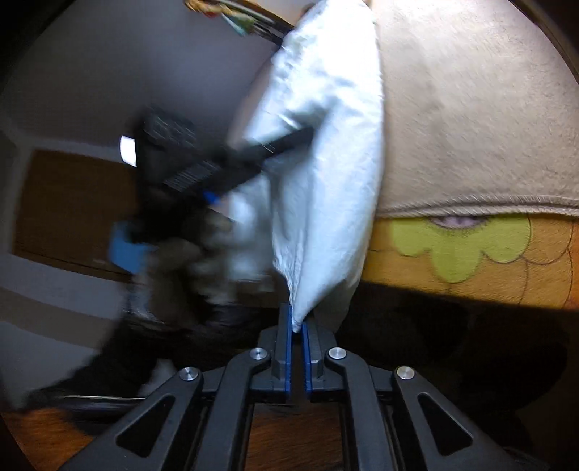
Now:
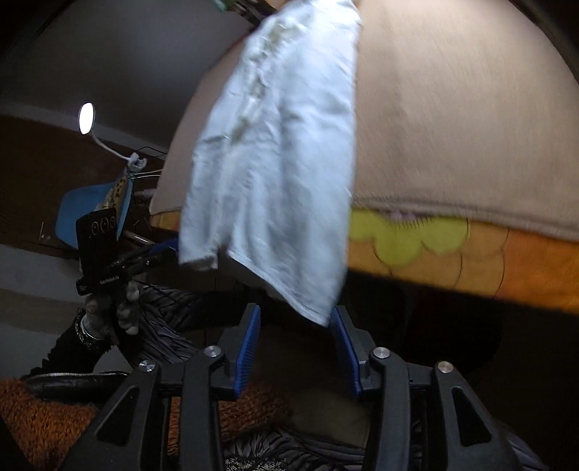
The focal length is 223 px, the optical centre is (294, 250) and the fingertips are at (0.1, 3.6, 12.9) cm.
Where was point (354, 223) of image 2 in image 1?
[405, 235]
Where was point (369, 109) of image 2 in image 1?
[402, 105]
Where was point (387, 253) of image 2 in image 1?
[445, 267]
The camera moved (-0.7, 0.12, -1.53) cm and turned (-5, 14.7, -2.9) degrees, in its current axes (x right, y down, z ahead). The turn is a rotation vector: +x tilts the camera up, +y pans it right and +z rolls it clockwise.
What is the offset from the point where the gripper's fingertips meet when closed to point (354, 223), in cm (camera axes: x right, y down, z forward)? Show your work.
Same point in image 1: (405, 235)
Lens distortion: too large to triangulate
Estimated depth ≈ 14.0 cm
Right of the camera ≈ 3.9 cm
Down from the camera ≈ -1.8 cm
Offset = (right, down, depth) − fingertips = (3.9, -1.8, 14.0) − (0.1, 3.6, 12.9) = (3.8, -5.4, 1.1) cm
Is that point where the fingertips would close? no
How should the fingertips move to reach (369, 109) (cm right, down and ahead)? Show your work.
Same point in image 1: (402, 105)
Lens distortion: too large to triangulate
Estimated depth ≈ 13.8 cm
Right of the camera ≈ 5.7 cm
Down from the camera ≈ -10.7 cm
Offset = (right, down, depth) − fingertips = (5.7, -10.7, 13.8) − (0.1, 3.6, 12.9) = (5.6, -14.3, 0.9) cm
Is that point where the fingertips would close? no
